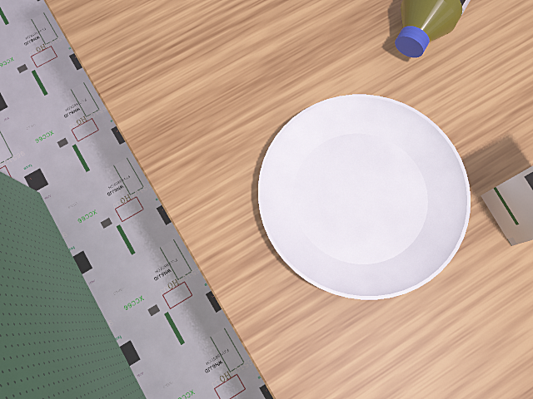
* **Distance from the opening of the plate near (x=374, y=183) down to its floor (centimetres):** 2
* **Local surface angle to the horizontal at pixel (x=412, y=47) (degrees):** 90
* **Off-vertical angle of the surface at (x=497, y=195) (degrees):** 0
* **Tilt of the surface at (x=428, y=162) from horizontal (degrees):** 28
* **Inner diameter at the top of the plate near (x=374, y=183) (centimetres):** 19
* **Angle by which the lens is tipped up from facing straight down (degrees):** 14
